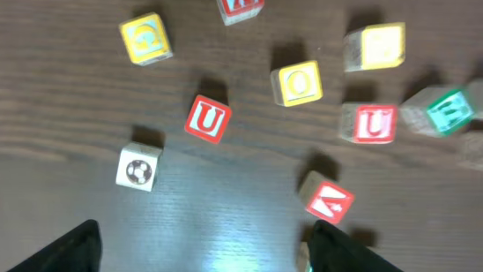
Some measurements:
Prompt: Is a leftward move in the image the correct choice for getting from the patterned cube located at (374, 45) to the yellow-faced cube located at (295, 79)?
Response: Yes

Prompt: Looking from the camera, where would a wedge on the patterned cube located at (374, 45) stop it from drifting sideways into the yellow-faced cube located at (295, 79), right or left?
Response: Left

